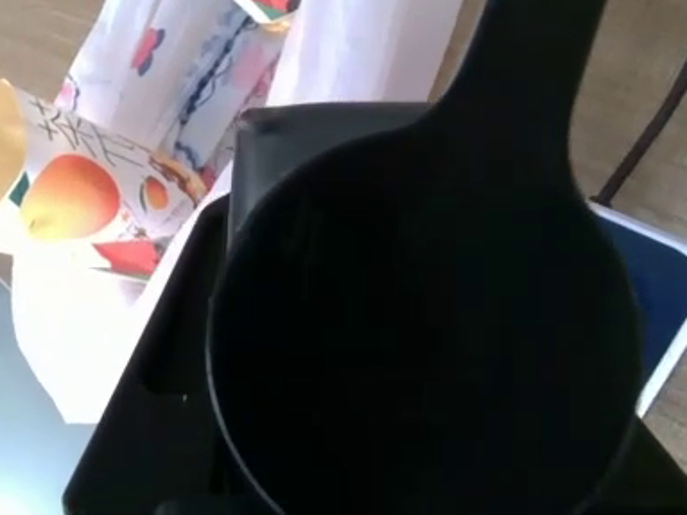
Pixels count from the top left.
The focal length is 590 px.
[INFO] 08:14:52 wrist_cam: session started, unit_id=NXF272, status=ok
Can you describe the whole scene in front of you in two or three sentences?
A large black shape with a rounded end and a narrower neck fills the middle of the view, with other dark items beneath it. On the left are white and pastel-patterned wrappings and a piece printed with orange fruit and handwriting-style characters. A dark blue item with a white edge is on the right, and a brown, wood-like surface shows behind.
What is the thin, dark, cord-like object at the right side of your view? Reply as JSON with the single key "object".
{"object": "cable"}
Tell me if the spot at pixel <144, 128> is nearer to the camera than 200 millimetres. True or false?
false
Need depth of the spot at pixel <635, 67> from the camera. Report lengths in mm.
253
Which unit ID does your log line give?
NXF272
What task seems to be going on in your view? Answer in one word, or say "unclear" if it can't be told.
Unclear
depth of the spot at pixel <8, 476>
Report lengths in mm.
1268
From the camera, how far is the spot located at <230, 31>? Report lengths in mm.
344
